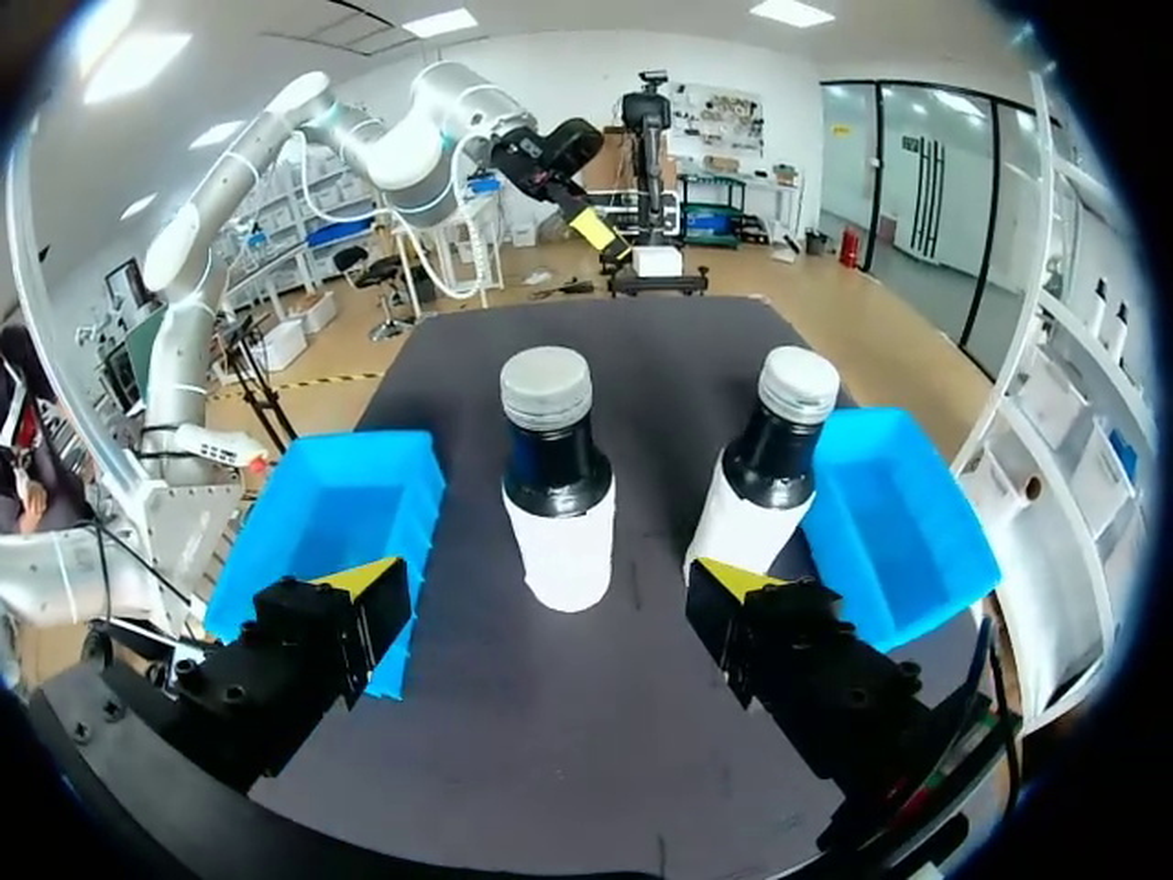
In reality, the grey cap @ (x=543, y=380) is 3.7 centimetres wide.
